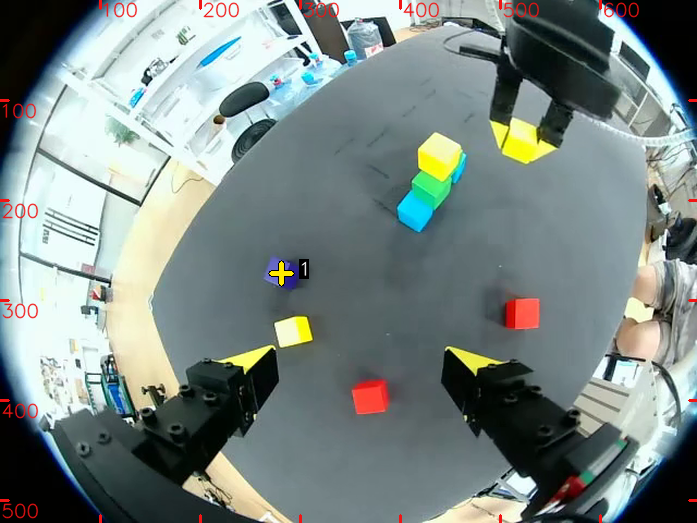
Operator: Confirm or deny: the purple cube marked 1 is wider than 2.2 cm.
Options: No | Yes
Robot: Yes
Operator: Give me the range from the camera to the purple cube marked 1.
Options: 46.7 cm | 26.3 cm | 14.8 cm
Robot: 26.3 cm
